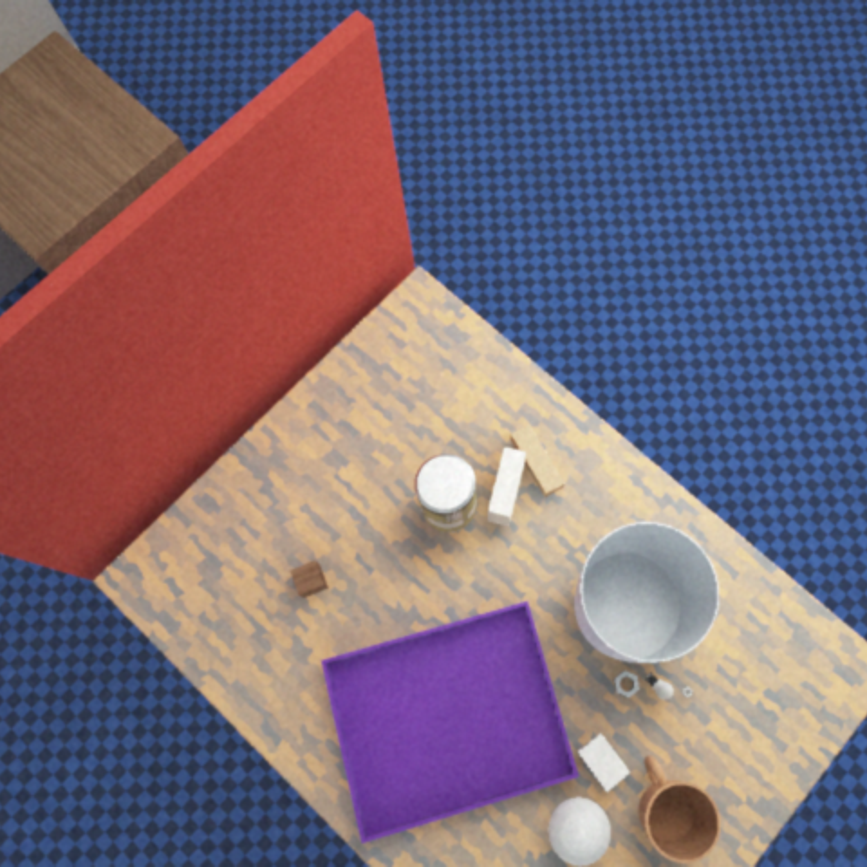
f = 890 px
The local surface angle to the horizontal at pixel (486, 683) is 0°.
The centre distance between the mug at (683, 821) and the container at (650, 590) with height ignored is 23cm.
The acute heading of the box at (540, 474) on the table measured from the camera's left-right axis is 62°.
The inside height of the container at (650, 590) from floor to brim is 15cm.
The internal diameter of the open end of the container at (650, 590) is 14cm.
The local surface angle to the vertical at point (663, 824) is 90°.
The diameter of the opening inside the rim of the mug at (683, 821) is 7cm.
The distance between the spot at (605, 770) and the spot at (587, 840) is 8cm.
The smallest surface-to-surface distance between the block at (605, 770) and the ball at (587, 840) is 2cm.
